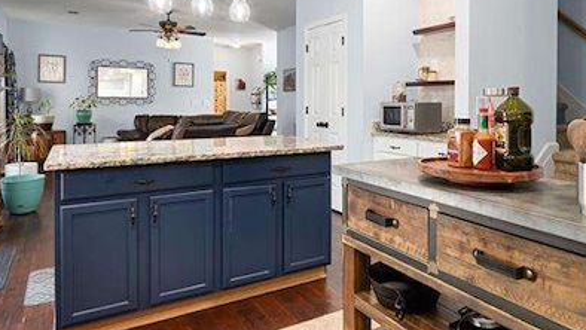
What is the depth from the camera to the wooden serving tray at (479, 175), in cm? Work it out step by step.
Edge pixels: (417, 165), (540, 177)
Actual span parallel to the image plane ≈ 36.9 cm
Span in the image = √((540 − 417)² + (177 − 165)²) = 124 px
Focal length ≈ 440 px
Distance from the camera = focal length × actual span / span in the image = 440 × 36.9 / 124 = 130.9 cm
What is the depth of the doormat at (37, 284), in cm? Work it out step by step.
Edge pixels: (39, 269), (39, 305)
Actual span parallel to the image plane ≈ 23.3 cm
Span in the image = 305 − 269 = 36 px
Distance from the camera = focal length × actual span / span in the image = 440 × 23.3 / 36 = 284.8 cm
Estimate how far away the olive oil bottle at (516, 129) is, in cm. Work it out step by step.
Edge pixels: (512, 87), (513, 171)
Actual span parallel to the image plane ≈ 25.7 cm
Span in the image = √((513 − 512)² + (171 − 87)²) = 84 px
Distance from the camera = focal length × actual span / span in the image = 440 × 25.7 / 84 = 134.6 cm
